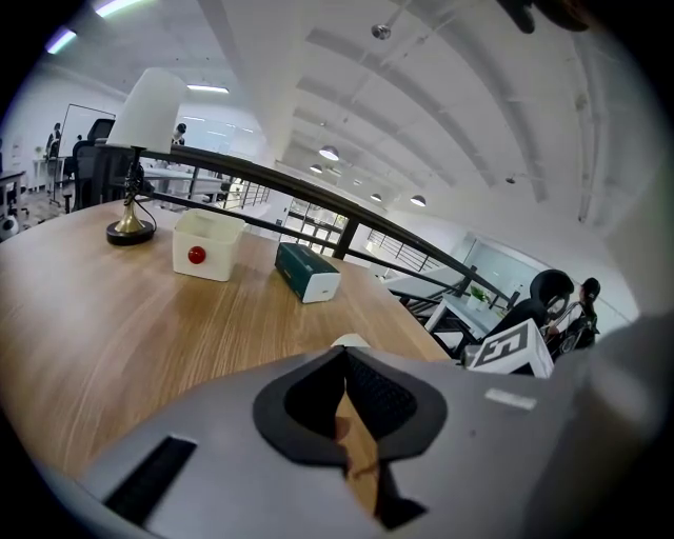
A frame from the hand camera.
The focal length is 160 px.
Input: Depth estimate for the surface at (280,262), please. Round it. Answer in a sentence.
Output: The surface at (280,262) has a depth from the camera of 38 cm.
Input: Estimate how far the surface at (300,124) lies from the surface at (261,315) in the physical scene. Round it. Answer in a sentence.
Output: The surface at (261,315) and the surface at (300,124) are 564 cm apart.
Input: Is the surface at (300,124) more distant from the camera than 700 cm? Answer yes or no.
Output: no
Input: Let me know the depth of the surface at (463,162). Round it. Answer in a sentence.
Output: From the lens, the surface at (463,162) is about 300 cm away.
Input: For this image, is the surface at (466,153) less than 570 cm away from the camera? Answer yes or no.
Output: yes
